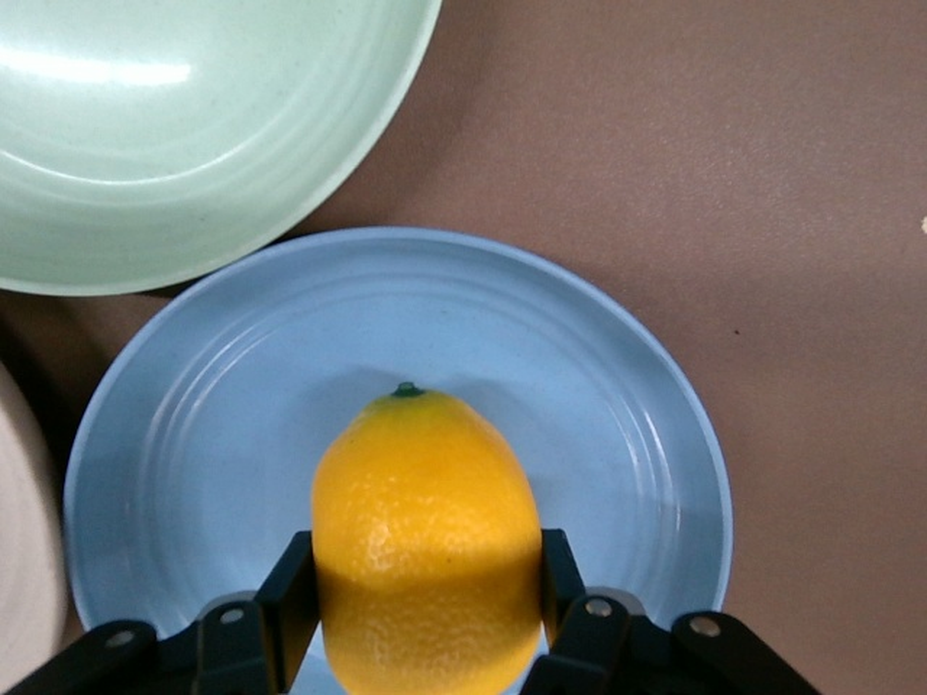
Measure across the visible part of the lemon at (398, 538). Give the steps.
Physical size ≈ 5.6 cm
Opposite edges: (313, 538), (539, 538)
Apparent size = 539 - 313 = 226 px
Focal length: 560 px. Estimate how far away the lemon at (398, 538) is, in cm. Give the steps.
Distance from the camera = focal length × physical size / apparent size = 560 × 5.6 / 226 = 13.9 cm
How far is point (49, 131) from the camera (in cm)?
15.7
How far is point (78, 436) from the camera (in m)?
0.152
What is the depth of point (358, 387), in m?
0.174
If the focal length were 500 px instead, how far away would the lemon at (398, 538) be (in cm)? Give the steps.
Distance from the camera = focal length × physical size / apparent size = 500 × 5.6 / 226 = 12.4 cm
